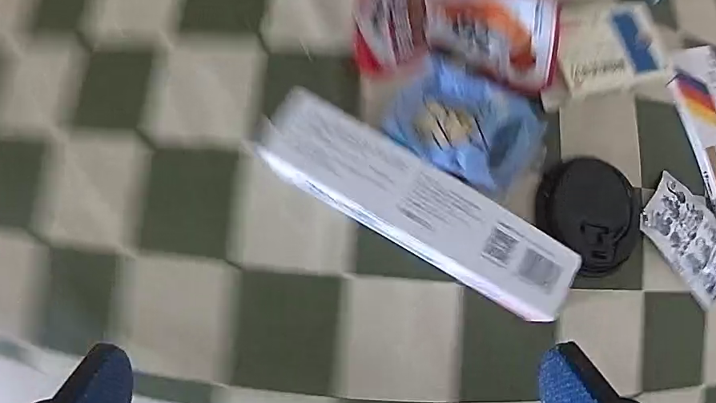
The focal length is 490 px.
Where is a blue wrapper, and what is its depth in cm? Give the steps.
Pixel: (458, 128)
Edge pixels: (396, 85), (537, 163)
Span in the image = √((537 − 396)² + (163 − 85)²) = 161 px
True span ≈ 10.4 cm
Depth = focal length × true span / span in the image = 490 × 10.4 / 161 = 31.7 cm
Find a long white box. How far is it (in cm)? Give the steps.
Pixel: (415, 211)
Edge pixels: (398, 245), (440, 171)
Span in the image = √((440 − 398)² + (245 − 171)²) = 85 px
True span ≈ 5.1 cm
Depth = focal length × true span / span in the image = 490 × 5.1 / 85 = 29.4 cm
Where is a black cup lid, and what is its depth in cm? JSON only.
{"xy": [590, 211], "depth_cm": 28.9}
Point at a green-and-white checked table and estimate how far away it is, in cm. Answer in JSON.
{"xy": [107, 156], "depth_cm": 30.1}
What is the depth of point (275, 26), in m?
0.31
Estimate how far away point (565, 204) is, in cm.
29.1
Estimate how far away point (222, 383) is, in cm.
27.8
